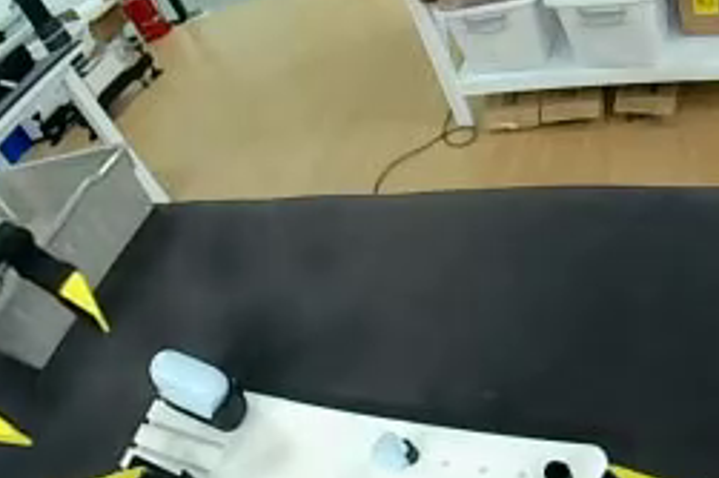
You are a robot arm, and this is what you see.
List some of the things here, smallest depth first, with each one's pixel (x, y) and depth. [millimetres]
- light blue plastic piece: [393, 453]; 295 mm
- light blue plastic piece: [190, 384]; 323 mm
- cardboard box: [631, 101]; 1533 mm
- cardboard box: [582, 104]; 1610 mm
- cardboard box: [522, 110]; 1718 mm

